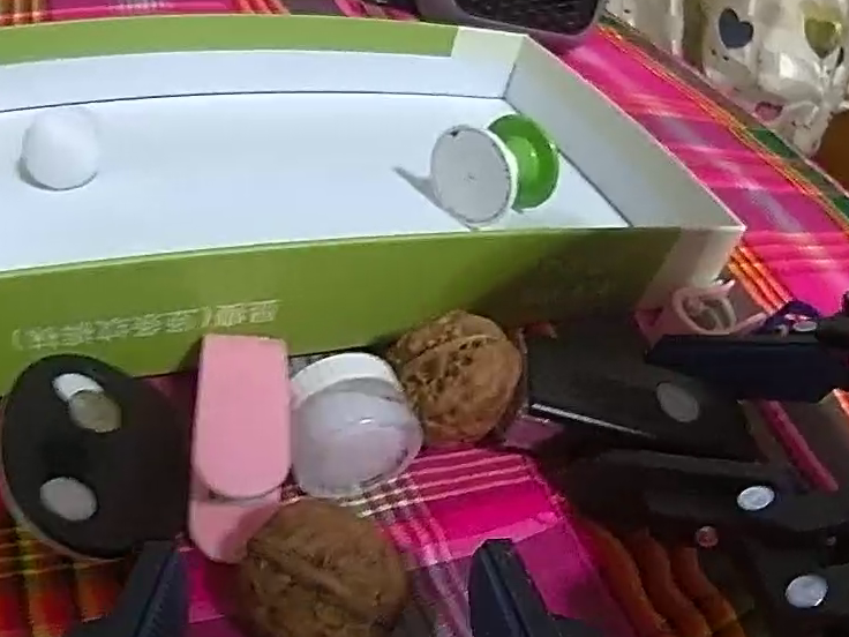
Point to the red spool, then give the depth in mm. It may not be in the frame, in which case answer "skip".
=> skip
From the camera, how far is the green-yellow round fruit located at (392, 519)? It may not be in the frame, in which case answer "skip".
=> skip
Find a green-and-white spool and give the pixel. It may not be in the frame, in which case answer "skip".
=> (496, 172)
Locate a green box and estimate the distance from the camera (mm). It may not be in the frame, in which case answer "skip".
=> (280, 284), 153 mm
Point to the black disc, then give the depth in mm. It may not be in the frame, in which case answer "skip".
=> (74, 454), 123 mm
